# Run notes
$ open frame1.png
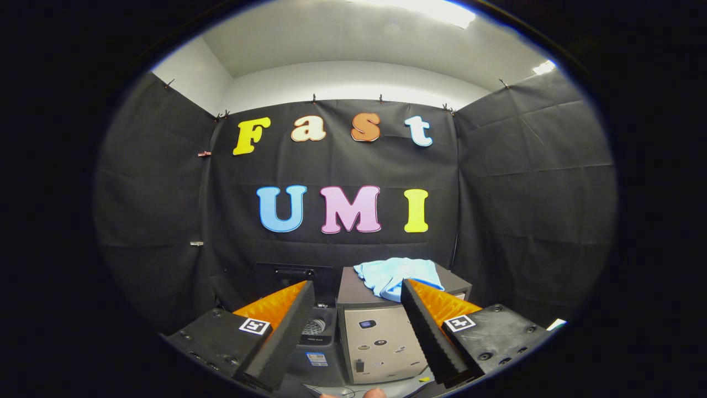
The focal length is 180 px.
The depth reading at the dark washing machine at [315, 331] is 54.1 centimeters.
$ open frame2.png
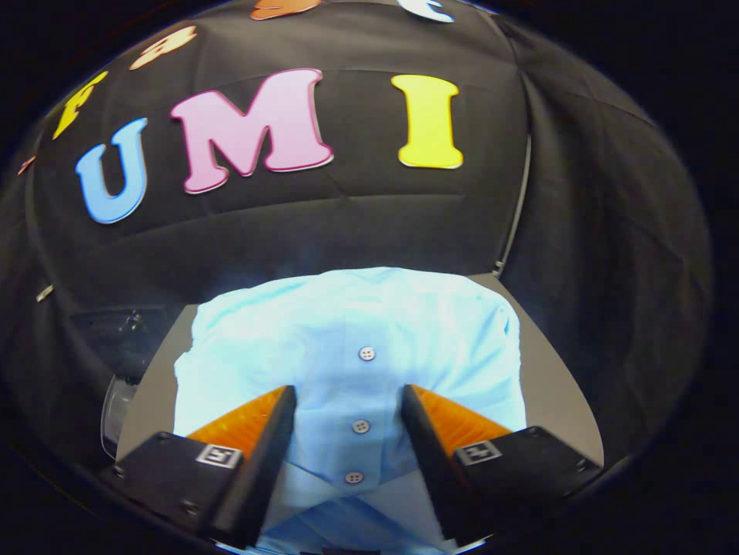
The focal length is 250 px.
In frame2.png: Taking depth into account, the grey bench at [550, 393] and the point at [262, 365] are 20.1 centimeters apart.
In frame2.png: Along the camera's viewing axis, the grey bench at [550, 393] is 12.5 centimeters out.
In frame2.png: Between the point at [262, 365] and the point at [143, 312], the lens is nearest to the point at [262, 365].
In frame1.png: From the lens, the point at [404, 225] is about 105.2 centimeters away.
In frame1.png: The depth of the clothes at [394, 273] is 52.3 centimeters.
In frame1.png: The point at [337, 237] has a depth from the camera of 102.1 centimeters.
